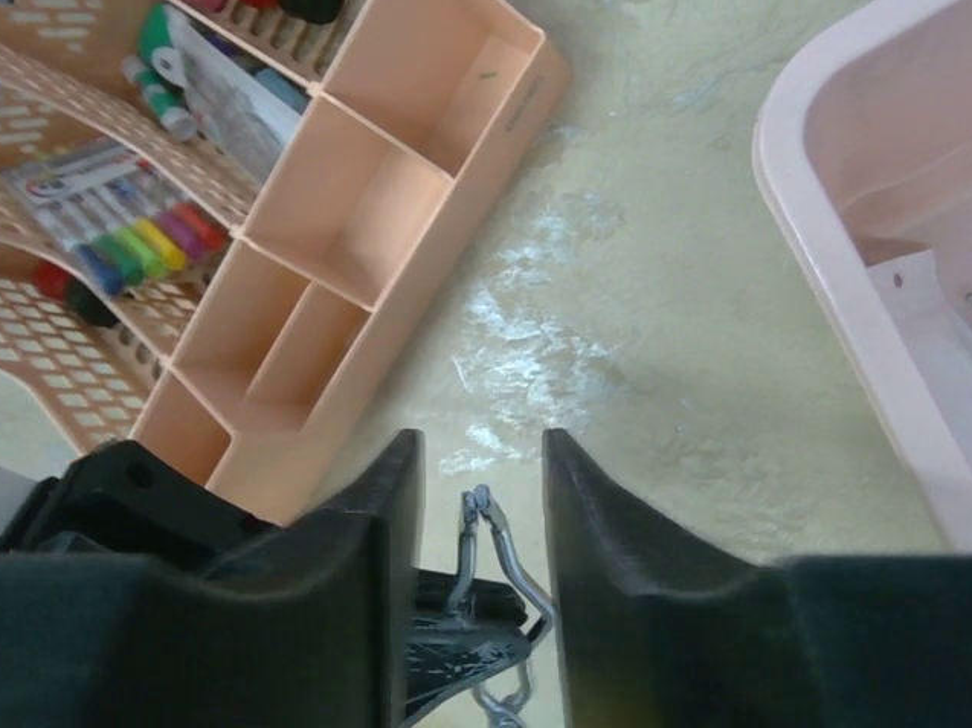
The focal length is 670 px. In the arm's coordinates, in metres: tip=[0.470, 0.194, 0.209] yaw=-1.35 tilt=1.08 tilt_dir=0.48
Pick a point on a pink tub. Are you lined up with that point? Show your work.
Pink tub: pixel (942, 124)
Where the gripper would land if lowered vertically: (661, 449)
Error right in the image: about 0.113 m
Error up in the image: about 0.105 m
Image right, in the arm's axes = (cos(yaw), sin(yaw)) = (cos(-1.35), sin(-1.35)) = (0.219, -0.976)
Image up, in the arm's axes = (-sin(yaw), cos(yaw)) = (0.976, 0.219)
Move = error right * image right + error up * image up = 0.113 * (0.219, -0.976) + 0.105 * (0.976, 0.219) = (0.127, -0.087) m
Goal = tip + move = (0.470, 0.194) + (0.127, -0.087) = (0.597, 0.107) m
Distance to move = sqrt(0.127^2 + (-0.087)^2) = 0.154 m
Lined up (within 0.02 m)? 0.154 >= 0.02, so no
